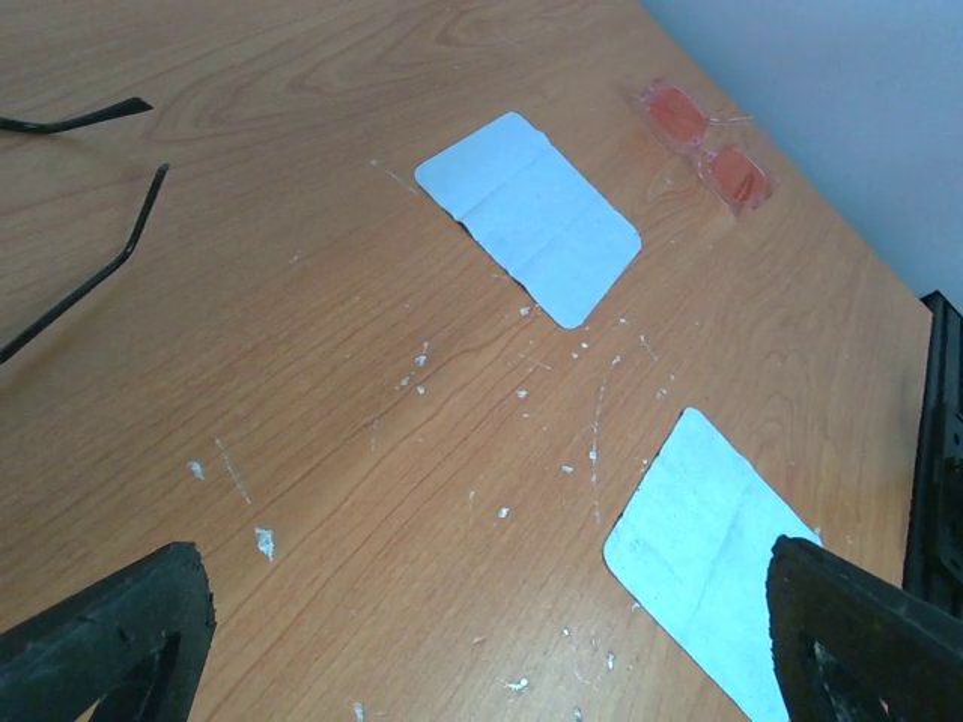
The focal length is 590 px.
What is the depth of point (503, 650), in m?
0.250
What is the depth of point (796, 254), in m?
0.561
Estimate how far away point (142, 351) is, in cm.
23.5
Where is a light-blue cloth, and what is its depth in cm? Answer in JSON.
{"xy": [503, 181], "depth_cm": 39.6}
